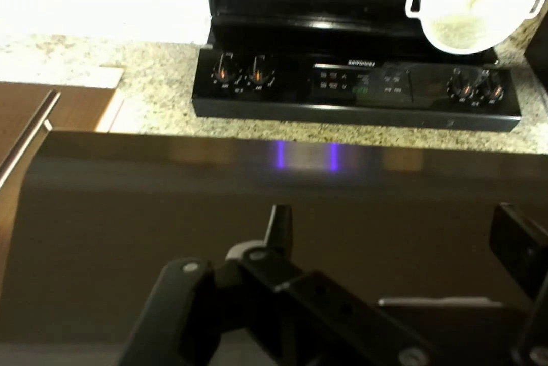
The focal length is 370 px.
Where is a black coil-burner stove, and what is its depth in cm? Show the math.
Position in the image: (328, 71)
Endpoints: (200, 53), (500, 68)
Apparent span = sqrt((500 - 200)^2 + (68 - 53)^2) = 300 px
True span: about 73.7 cm
Depth = focal length * true span / apparent span = 370 * 73.7 / 300 = 90.9 cm
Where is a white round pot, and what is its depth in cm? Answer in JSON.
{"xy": [467, 26], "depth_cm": 88.8}
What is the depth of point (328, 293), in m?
0.091
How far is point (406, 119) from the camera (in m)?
0.876
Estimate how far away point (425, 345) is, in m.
0.072
